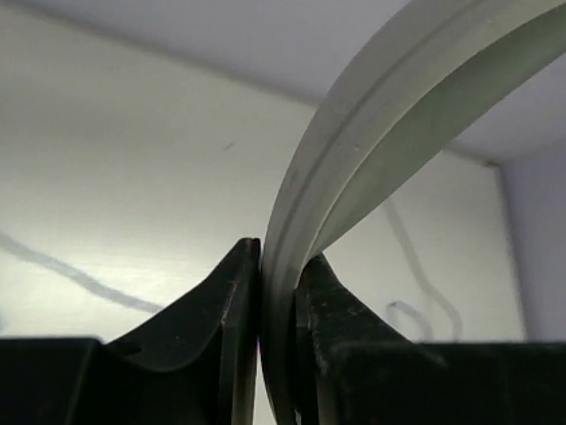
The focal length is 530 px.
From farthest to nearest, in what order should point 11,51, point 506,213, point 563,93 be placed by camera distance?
point 506,213 > point 563,93 > point 11,51

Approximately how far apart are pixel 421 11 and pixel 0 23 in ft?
1.606

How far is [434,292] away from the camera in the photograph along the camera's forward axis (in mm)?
750

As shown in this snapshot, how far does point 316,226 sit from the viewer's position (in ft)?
0.344

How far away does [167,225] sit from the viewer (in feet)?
1.728

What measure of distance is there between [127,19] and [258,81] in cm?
17.7

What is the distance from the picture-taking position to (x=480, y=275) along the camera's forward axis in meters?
0.829

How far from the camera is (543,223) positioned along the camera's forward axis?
2.842 ft

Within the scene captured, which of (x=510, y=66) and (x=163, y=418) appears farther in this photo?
(x=510, y=66)

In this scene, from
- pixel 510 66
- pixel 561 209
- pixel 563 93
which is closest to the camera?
pixel 510 66

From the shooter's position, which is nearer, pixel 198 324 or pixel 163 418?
pixel 163 418

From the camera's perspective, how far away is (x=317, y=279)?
0.361 feet

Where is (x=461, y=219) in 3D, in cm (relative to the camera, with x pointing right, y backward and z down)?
(28.8, -83.9, 1.2)

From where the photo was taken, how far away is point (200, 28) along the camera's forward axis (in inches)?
21.08

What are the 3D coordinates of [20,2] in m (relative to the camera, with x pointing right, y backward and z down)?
(-0.244, -0.486, -0.196)

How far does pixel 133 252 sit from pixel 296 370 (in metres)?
0.405

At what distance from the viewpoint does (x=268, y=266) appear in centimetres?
11.4

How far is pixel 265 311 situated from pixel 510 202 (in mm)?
903

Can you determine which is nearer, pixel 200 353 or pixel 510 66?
pixel 200 353

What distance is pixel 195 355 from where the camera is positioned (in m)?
0.069

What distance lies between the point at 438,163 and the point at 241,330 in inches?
31.33

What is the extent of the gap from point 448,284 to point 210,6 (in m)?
0.515

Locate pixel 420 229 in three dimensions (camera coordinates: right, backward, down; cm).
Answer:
(20.1, -76.7, 2.4)
